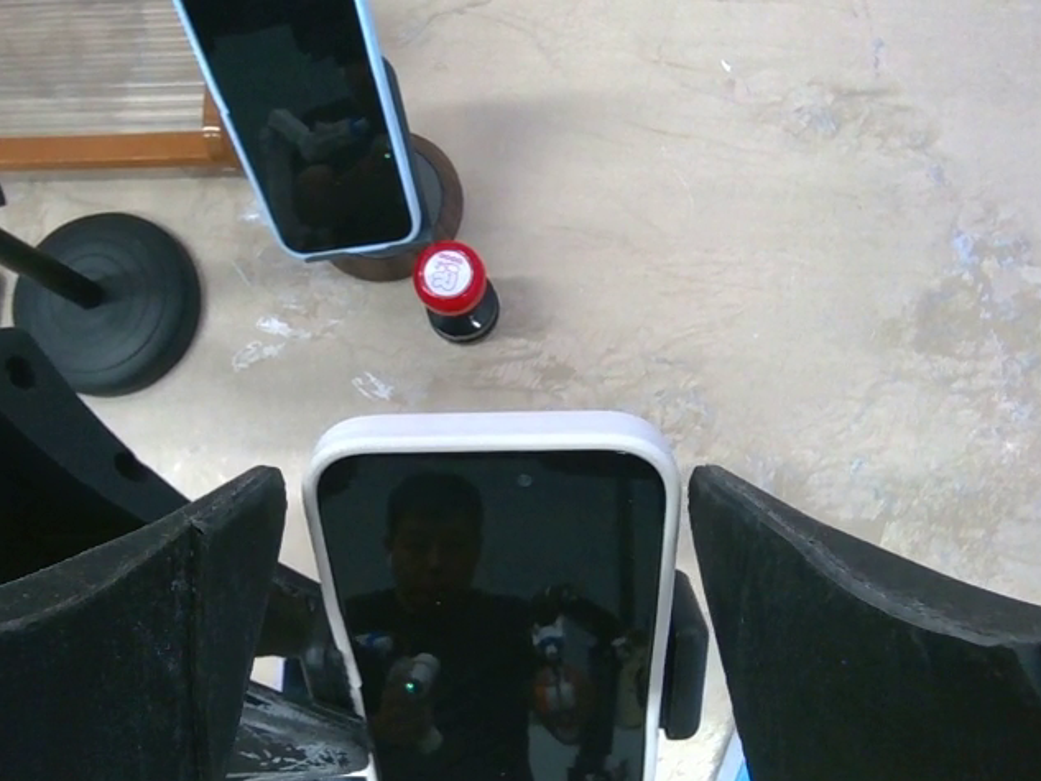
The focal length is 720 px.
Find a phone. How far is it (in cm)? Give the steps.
Location: (492, 518)
Endpoints: (326, 600), (670, 600)
Size in the image = 670 - 326 = 344 px
Actual size ~ 7.5 cm
Distance = focal length * actual size / size in the image = 720 * 7.5 / 344 = 15.7 cm
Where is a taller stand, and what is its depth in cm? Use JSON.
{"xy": [104, 308], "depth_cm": 41.4}
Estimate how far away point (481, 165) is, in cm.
43.0
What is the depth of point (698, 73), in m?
0.428
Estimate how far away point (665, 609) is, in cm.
15.6
